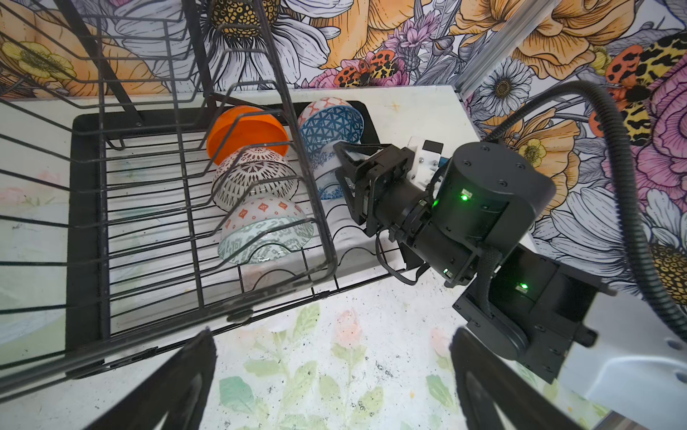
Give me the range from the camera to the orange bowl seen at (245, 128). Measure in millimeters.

Somewhere near 317 millimeters.

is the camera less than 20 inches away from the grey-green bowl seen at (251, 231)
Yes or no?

yes

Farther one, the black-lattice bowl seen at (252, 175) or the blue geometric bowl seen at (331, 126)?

The blue geometric bowl, it's more distant.

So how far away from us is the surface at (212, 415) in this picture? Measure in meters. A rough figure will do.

Its depth is about 0.29 meters.

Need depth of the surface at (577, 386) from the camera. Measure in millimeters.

The camera is 165 millimeters from the surface at (577, 386).

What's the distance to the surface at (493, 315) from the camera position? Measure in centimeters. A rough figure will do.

About 19 centimeters from the camera.

